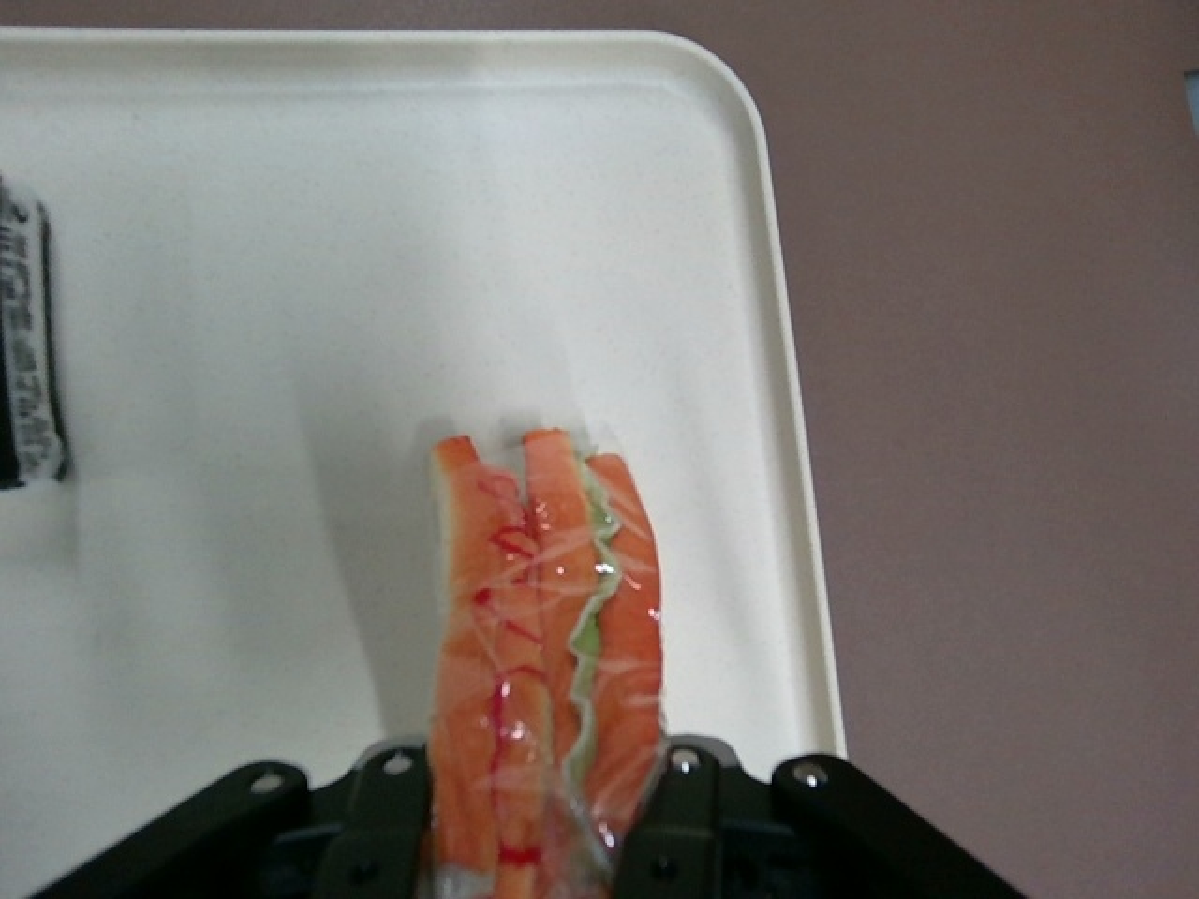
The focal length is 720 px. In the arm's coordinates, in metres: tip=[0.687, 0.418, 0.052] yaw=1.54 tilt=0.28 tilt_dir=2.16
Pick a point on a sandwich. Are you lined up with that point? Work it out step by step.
Sandwich: pixel (544, 618)
Spot straight below the gripper: (562, 698)
Offset right in the picture ≈ -0.007 m
Offset up in the picture ≈ 0.021 m
Picture right, in the arm's axes = (cos(yaw), sin(yaw)) = (cos(1.54), sin(1.54)) = (0.031, 1.000)
Picture up, in the arm's axes = (-sin(yaw), cos(yaw)) = (-1.000, 0.031)
Move = offset right × picture right + offset up × picture up = -0.007 × (0.031, 1.000) + 0.021 × (-1.000, 0.031) = (-0.021, -0.006) m
New position = tip + move = (0.687, 0.418) + (-0.021, -0.006) = (0.666, 0.412) m
Length of the move = √((-0.021)² + (-0.006)²) = 0.022 m
Lined up (within 0.02 m)? 0.022 ≥ 0.02, so no
